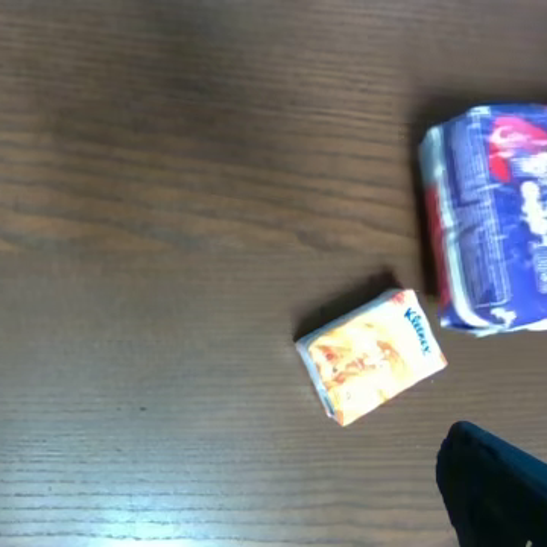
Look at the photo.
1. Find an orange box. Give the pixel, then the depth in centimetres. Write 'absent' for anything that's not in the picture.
(373, 354), 28.4 cm
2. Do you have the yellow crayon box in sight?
No
